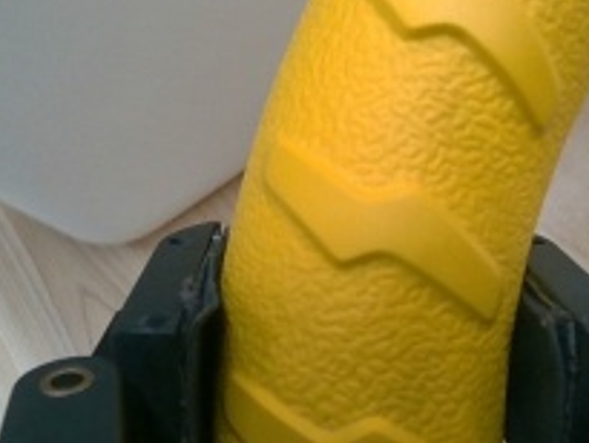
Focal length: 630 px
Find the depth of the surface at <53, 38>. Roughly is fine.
About 0.15 m from the camera.
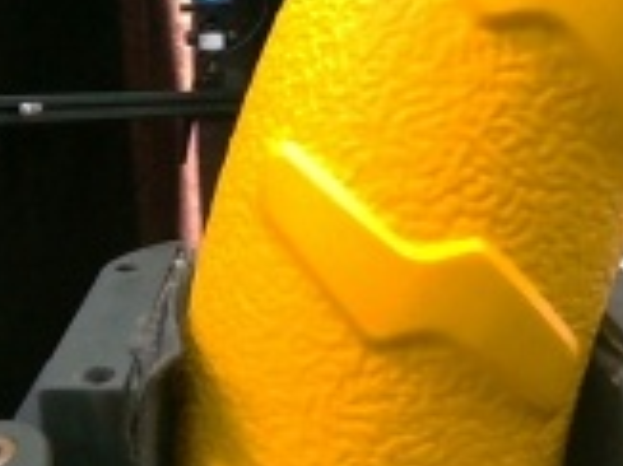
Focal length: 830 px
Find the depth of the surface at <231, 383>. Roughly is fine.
About 0.07 m from the camera.
